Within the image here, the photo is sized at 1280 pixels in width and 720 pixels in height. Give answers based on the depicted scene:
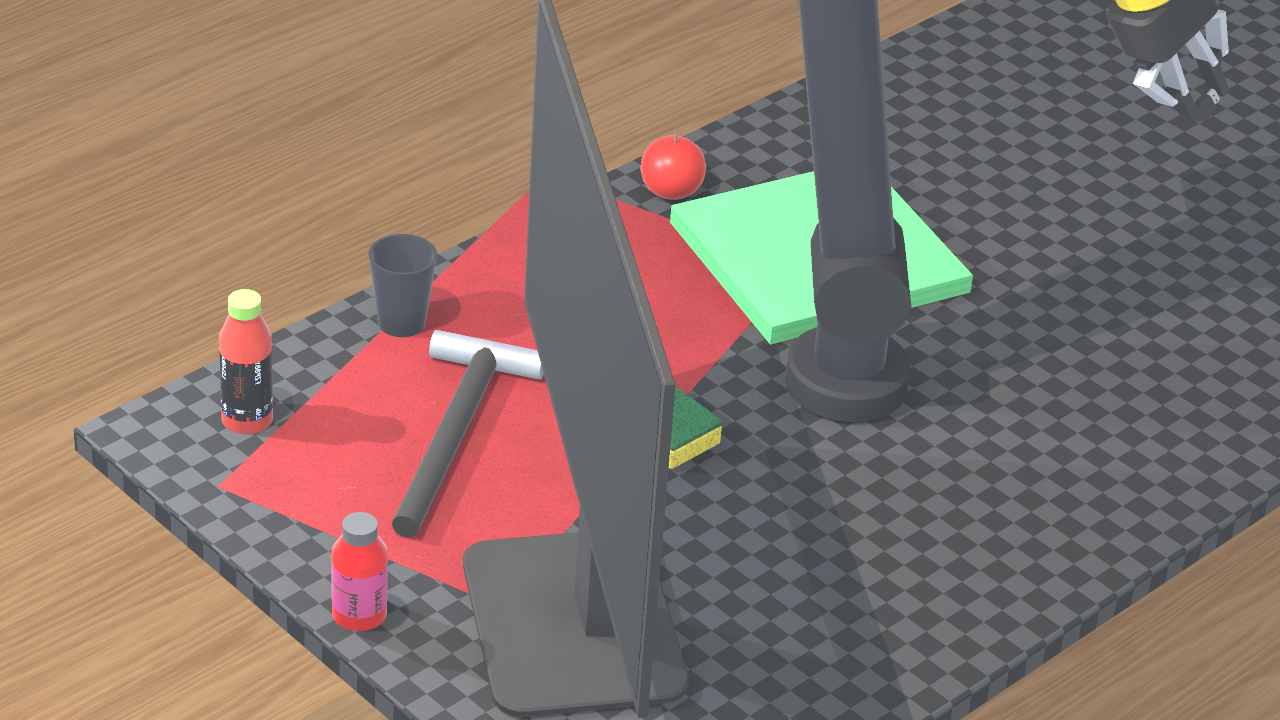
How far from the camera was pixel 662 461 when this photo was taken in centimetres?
232.8

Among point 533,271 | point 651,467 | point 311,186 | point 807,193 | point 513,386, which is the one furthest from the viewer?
point 311,186

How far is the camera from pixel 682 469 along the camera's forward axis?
116.65 inches

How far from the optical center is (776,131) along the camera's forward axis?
11.203 ft

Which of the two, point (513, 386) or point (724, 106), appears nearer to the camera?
point (513, 386)

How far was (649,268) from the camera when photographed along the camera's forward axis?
3207mm

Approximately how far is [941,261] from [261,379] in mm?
716

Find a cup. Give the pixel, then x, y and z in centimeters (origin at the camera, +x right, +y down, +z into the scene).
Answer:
(402, 282), at (-22.7, -7.4, 304.3)

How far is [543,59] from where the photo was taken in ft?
8.84

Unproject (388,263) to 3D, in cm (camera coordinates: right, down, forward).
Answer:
(-24.4, -9.4, 309.5)

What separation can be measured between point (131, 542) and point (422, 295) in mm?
858

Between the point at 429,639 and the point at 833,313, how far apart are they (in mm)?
502

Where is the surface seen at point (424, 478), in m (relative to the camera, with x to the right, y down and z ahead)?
(-0.196, 0.108, 2.892)

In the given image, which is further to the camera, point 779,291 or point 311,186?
point 311,186

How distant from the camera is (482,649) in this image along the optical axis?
2.75 metres

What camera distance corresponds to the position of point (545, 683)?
2.71m

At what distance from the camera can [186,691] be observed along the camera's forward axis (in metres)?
3.59

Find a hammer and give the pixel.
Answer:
[458, 413]

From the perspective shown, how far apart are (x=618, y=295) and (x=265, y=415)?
63.4 centimetres
